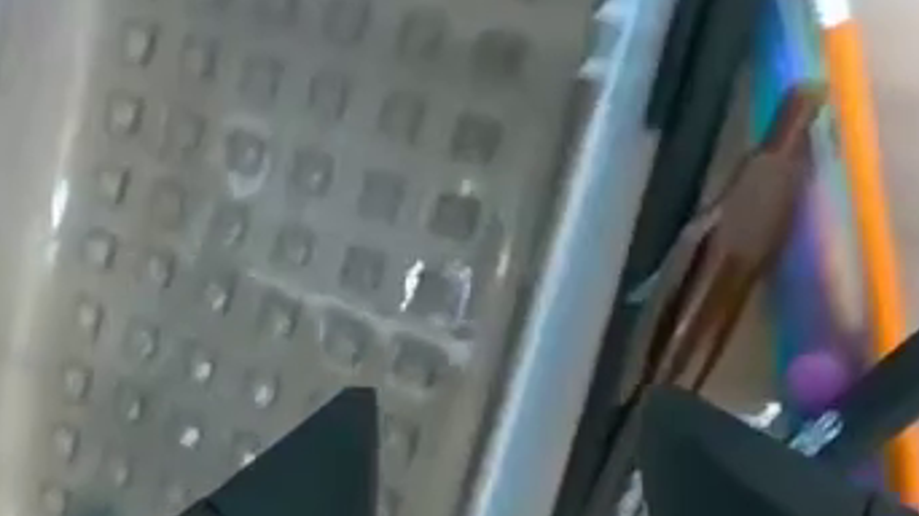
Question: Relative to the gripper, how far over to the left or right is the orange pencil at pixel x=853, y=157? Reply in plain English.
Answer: 59 millimeters to the right, roughly.

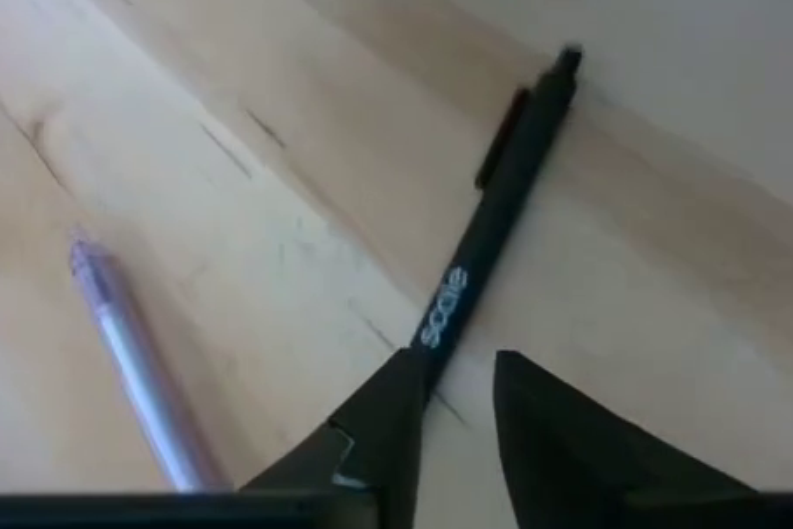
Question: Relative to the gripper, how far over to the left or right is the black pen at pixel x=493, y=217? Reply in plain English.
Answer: 11 millimeters to the right, roughly.

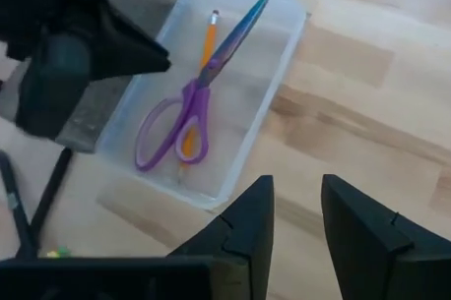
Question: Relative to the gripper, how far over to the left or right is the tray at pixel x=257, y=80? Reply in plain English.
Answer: 28 millimeters to the left, roughly.

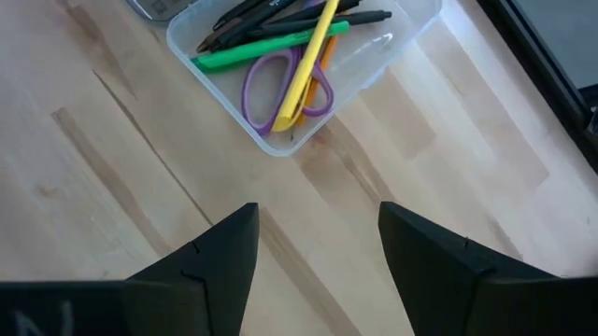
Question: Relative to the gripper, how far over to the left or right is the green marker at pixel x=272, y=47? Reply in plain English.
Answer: 32 millimeters to the left, roughly.

